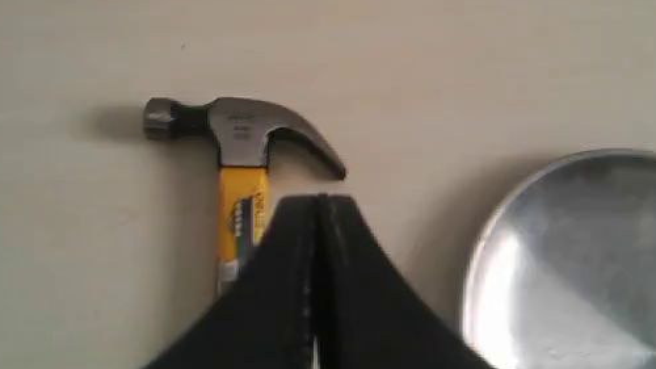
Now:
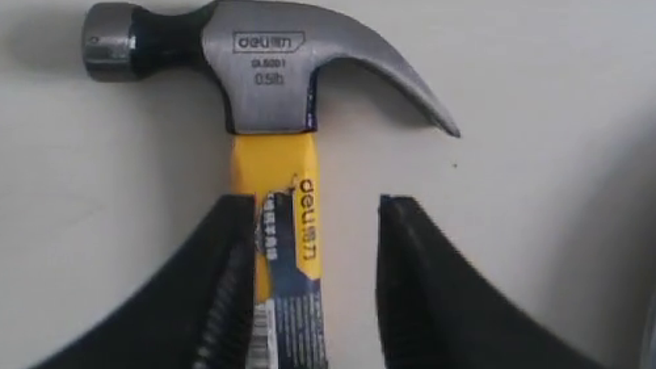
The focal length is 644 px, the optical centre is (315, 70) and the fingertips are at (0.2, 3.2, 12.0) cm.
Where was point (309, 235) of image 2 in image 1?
[260, 224]
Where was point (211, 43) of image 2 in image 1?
[213, 117]
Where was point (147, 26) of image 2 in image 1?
[178, 111]
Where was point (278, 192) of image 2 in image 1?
[244, 198]
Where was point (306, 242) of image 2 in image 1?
[258, 228]
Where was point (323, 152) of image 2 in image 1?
[269, 182]
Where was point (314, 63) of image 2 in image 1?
[268, 129]
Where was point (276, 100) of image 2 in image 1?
[245, 148]
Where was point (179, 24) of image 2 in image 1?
[196, 109]
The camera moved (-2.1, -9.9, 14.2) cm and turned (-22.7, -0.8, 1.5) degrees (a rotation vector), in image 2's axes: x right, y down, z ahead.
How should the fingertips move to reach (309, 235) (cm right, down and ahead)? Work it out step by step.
Same point in image 1: (260, 224)
Lens distortion: small
With the camera's turn undone = (260, 224) rotated by (22.7, 0.8, -1.5) degrees = (271, -34)
Parallax in y = -34 - 235 = -269 px
Pixels from centre = -34 - 70 = -104 px
Depth = (focal length * move down - pixels from centre * move ahead) / parallax = (644 * (-9.9) - (-104) * 14.2) / (-269) = (-6375.6 - (-1476.8)) / (-269) = -4898.8 / (-269) = 18.2 cm
Right of the camera = (x - centre x) * depth / focal length = (309 - 315) * 18.2 / 644 = -0.2 cm
Down from the camera = (y - centre y) * depth / focal length = (235 - 70) * 18.2 / 644 = 4.7 cm
From the fingertips = (right, down, depth) - fingertips = (-0.2, 4.7, 18.2) - (0.2, 3.2, 12.0) = (-0.4, 1.5, 6.2) cm
Would closing now pinch that exact spot? no
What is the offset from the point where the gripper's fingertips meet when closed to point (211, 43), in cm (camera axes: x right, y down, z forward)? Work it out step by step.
Same point in image 1: (213, 117)
Lens distortion: small
With the camera's turn undone = (213, 117) rotated by (22.7, 0.8, -1.5) degrees = (215, -143)
Parallax in y = -143 - 43 = -186 px
Pixels from centre = -143 - 70 = -213 px
Depth = (focal length * move down - pixels from centre * move ahead) / parallax = (644 * (-9.9) - (-213) * 14.2) / (-186) = (-6375.6 - (-3024.6)) / (-186) = -3351 / (-186) = 18.0 cm
Right of the camera = (x - centre x) * depth / focal length = (211 - 315) * 18.0 / 644 = -2.9 cm
Down from the camera = (y - centre y) * depth / focal length = (43 - 70) * 18.0 / 644 = -0.8 cm
From the fingertips = (right, down, depth) - fingertips = (-2.9, -0.8, 18.0) - (0.2, 3.2, 12.0) = (-3.1, -4.0, 6.0) cm
Would closing now pinch that exact spot? no
